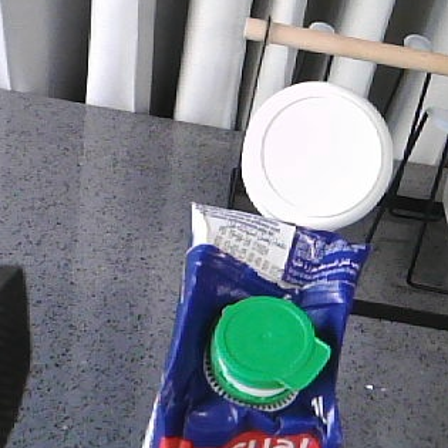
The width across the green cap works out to 1.3 inches.
